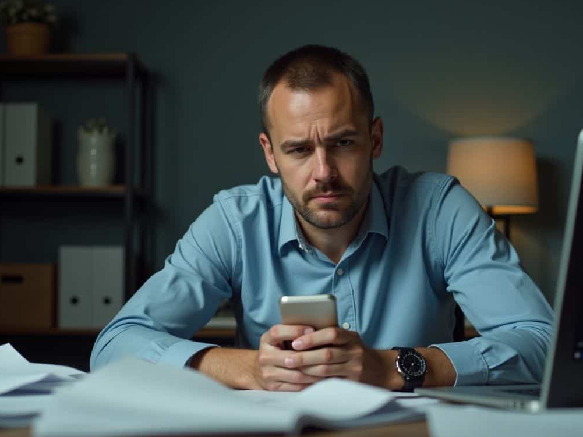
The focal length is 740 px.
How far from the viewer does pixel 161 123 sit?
11.0 ft

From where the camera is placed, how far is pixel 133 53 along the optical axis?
10.8ft

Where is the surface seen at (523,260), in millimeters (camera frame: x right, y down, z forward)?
(1044, 188, 3273)

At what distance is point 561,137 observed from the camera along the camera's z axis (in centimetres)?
330

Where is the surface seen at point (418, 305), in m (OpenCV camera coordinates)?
(0.27, 0.18, 1.53)

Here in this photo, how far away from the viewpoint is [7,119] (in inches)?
121

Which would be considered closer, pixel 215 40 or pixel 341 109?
pixel 341 109

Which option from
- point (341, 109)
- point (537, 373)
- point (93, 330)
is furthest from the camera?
point (93, 330)

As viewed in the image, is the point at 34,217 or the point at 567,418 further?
the point at 34,217

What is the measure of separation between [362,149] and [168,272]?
47cm

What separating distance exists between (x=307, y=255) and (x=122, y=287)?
1606 millimetres

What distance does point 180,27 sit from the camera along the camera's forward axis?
3381 millimetres

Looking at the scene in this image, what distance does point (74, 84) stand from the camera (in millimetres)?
3368

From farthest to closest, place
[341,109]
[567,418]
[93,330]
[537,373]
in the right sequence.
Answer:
[93,330], [341,109], [537,373], [567,418]

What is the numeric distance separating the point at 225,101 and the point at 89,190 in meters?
0.76

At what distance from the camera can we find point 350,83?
1514 millimetres

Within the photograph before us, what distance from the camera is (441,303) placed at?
5.23 feet

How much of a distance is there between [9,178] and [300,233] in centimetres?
189

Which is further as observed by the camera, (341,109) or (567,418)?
(341,109)

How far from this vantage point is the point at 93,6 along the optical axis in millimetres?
3390

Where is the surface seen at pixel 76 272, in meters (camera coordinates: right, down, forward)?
(-0.88, 0.22, 3.03)

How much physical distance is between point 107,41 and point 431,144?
1.55 metres

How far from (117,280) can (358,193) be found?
1.75 meters
